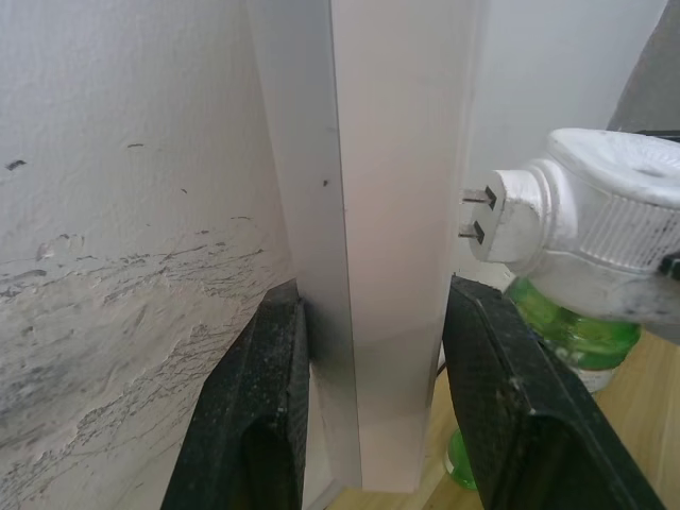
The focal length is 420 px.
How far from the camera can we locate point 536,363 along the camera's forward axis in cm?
6.2

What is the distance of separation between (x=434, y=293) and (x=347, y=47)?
42 millimetres

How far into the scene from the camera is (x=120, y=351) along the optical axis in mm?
136

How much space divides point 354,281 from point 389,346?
17mm

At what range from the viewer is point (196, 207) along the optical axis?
132mm

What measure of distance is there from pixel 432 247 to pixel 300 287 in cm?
2.6

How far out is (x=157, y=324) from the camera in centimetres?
14.3

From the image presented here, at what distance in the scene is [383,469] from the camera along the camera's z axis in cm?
11.2

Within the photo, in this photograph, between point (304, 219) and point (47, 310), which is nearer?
point (304, 219)

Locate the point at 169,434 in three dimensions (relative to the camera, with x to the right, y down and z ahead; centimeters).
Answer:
(-7.0, 7.5, 17.4)

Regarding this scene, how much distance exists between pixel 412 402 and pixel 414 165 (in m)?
0.055

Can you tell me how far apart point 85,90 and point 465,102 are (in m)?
0.087

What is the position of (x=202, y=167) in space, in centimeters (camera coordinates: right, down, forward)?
(-4.1, -2.6, 12.8)

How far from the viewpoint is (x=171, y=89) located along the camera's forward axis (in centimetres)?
11.2

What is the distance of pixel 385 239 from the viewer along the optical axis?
70 millimetres

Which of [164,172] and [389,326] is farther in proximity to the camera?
[164,172]

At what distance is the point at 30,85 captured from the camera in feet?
0.293

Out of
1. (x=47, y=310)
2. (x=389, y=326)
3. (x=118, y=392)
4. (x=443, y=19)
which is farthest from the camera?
(x=118, y=392)

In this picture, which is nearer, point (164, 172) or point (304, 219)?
point (304, 219)

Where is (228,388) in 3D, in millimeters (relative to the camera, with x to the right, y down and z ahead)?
(-17, 21, 64)

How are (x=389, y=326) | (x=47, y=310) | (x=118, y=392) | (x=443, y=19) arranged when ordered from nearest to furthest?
1. (x=443, y=19)
2. (x=389, y=326)
3. (x=47, y=310)
4. (x=118, y=392)

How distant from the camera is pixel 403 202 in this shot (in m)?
0.067

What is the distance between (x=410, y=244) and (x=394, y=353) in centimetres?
2.5
